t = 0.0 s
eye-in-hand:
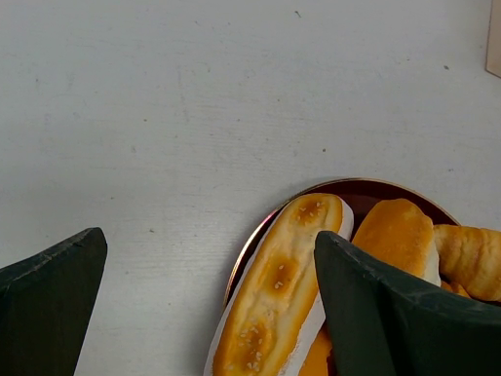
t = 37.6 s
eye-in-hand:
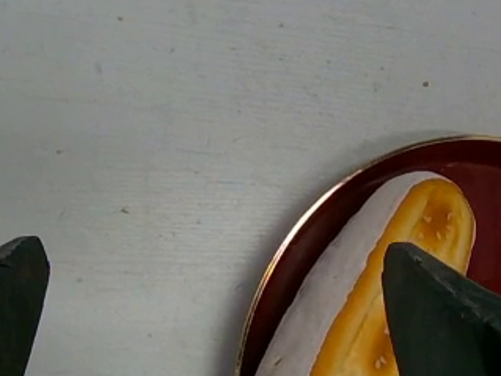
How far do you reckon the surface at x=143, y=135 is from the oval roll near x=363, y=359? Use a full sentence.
Measured point to point, the surface at x=143, y=135 and the oval roll near x=363, y=359 are 164 mm apart.
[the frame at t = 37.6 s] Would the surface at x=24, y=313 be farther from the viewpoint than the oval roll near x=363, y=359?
No
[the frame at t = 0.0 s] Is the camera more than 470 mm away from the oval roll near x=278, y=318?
No
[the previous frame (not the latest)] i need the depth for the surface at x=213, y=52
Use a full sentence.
From where the picture was taken, the surface at x=213, y=52 is about 416 mm away.
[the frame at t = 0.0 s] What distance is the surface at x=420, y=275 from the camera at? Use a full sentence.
The distance between the camera and the surface at x=420, y=275 comes out to 305 mm.
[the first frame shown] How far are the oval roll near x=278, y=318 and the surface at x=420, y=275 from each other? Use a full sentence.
distance from the oval roll near x=278, y=318 to the surface at x=420, y=275 is roughly 117 mm
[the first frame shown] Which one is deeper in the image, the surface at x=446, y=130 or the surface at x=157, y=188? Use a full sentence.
Depth comparison of the surface at x=157, y=188 and the surface at x=446, y=130: the farther is the surface at x=446, y=130.
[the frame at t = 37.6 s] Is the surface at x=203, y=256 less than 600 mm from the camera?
Yes
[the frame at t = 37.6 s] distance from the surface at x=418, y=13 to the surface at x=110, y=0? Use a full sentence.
Measured point to point, the surface at x=418, y=13 and the surface at x=110, y=0 are 193 mm apart.
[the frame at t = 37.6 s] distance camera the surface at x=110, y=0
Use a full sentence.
The range from the camera to the surface at x=110, y=0 is 348 mm.
